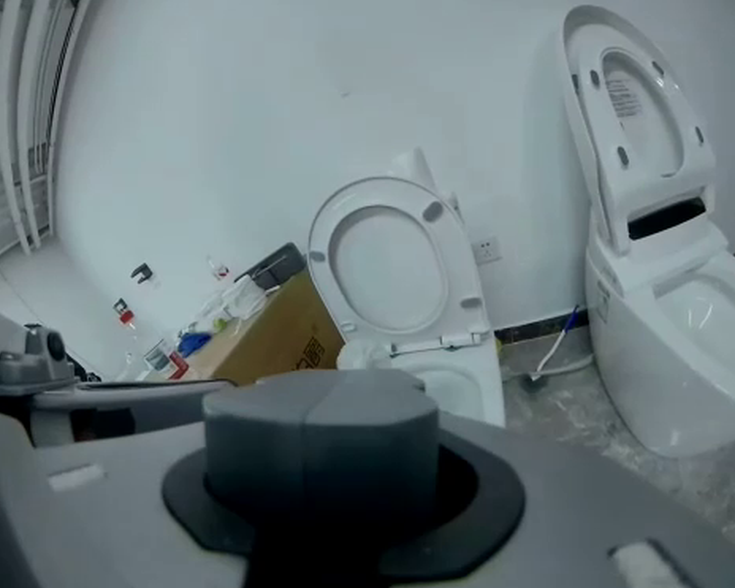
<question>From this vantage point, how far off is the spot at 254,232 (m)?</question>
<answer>0.884</answer>
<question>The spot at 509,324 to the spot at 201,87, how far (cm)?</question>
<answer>145.4</answer>
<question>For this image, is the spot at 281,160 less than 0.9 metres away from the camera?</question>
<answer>yes</answer>
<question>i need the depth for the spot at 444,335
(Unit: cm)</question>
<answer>53.8</answer>
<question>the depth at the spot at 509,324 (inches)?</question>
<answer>33.9</answer>
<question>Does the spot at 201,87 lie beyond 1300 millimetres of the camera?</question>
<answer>no</answer>
